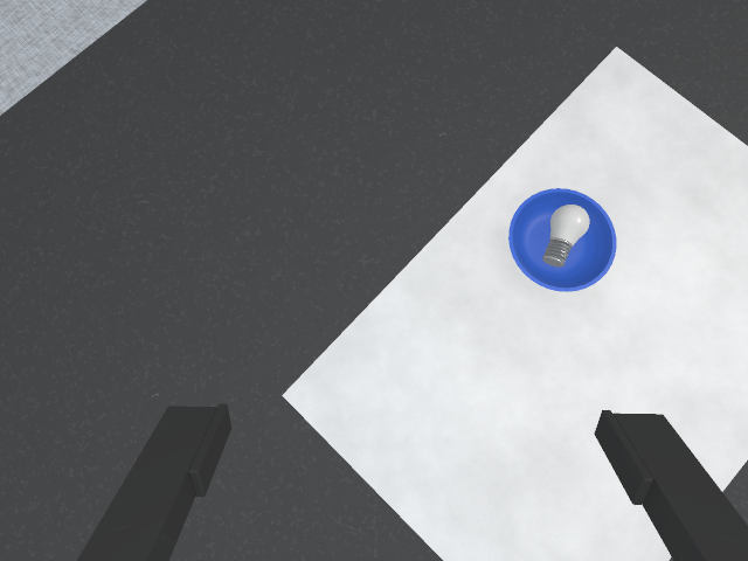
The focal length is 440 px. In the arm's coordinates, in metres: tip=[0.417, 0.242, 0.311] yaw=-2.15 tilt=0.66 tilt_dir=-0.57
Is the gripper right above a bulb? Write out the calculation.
Bulb: pixel (565, 233)
Where the gripper would land if lowered straight down: (393, 379)
Error right in the image ≈ 0.127 m
Error up in the image ≈ 0.111 m
Image right, in the arm's axes = (cos(yaw), sin(yaw)) = (cos(-2.15), sin(-2.15)) = (-0.547, -0.837)
Image up, in the arm's axes = (-sin(yaw), cos(yaw)) = (0.837, -0.547)
Move = error right * image right + error up * image up = 0.127 * (-0.547, -0.837) + 0.111 * (0.837, -0.547) = (0.023, -0.167) m
Target = tip + move = (0.417, 0.242) + (0.023, -0.167) = (0.440, 0.075) m
Distance to move = sqrt(0.023^2 + (-0.167)^2) = 0.169 m
Lined up (within 0.02 m)? 0.169 >= 0.02, so no
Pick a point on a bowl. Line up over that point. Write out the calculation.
Bowl: pixel (538, 237)
Where the gripper would land if lowered straight down: (393, 379)
Error right in the image ≈ 0.116 m
Error up in the image ≈ 0.114 m
Image right, in the arm's axes = (cos(yaw), sin(yaw)) = (cos(-2.15), sin(-2.15)) = (-0.547, -0.837)
Image up, in the arm's axes = (-sin(yaw), cos(yaw)) = (0.837, -0.547)
Move = error right * image right + error up * image up = 0.116 * (-0.547, -0.837) + 0.114 * (0.837, -0.547) = (0.032, -0.159) m
Target = tip + move = (0.417, 0.242) + (0.032, -0.159) = (0.449, 0.083) m
Distance to move = sqrt(0.032^2 + (-0.159)^2) = 0.162 m
Lined up to begin with (within 0.02 m)? 0.162 >= 0.02, so no
